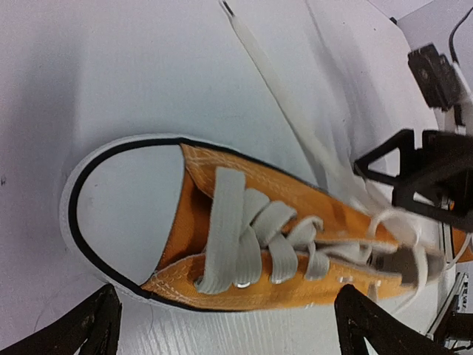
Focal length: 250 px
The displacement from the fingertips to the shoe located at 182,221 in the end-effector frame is 2.7 cm to the left, 0.3 cm up and 5.0 cm forward.
